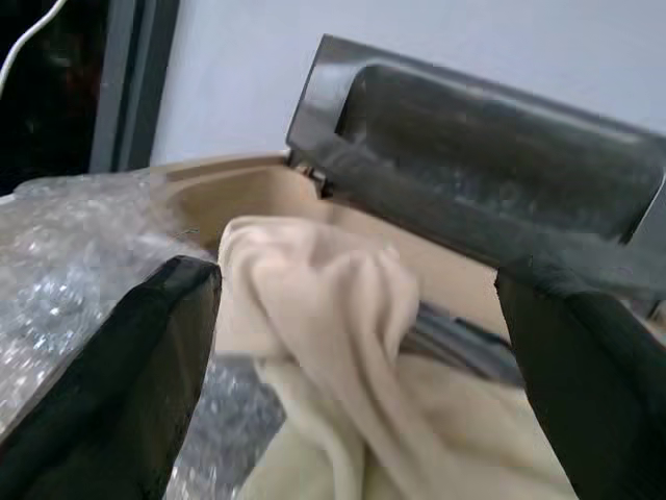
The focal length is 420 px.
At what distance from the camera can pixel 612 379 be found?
0.062m

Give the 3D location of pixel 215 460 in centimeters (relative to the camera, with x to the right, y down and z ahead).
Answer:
(-4.0, 7.3, 14.3)

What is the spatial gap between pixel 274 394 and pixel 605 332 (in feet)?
0.383

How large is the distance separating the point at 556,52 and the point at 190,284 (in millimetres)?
597

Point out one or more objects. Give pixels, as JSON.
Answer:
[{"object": "cream cloth", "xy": [323, 302]}]

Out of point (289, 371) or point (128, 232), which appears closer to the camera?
point (289, 371)

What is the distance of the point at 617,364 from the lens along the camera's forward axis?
0.200 feet

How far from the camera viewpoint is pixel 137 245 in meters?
0.202

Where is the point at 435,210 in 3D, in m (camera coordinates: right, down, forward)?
(0.114, -0.039, 0.466)

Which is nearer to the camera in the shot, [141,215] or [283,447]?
[283,447]

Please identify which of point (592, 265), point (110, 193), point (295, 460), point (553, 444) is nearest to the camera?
point (553, 444)

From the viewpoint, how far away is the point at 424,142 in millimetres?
468

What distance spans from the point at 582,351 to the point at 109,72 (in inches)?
31.89

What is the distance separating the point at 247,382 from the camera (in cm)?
15.6

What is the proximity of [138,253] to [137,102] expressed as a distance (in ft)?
2.048

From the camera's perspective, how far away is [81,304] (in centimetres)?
17.7

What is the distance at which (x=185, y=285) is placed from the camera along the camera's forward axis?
0.079m

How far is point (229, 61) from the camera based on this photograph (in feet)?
2.240
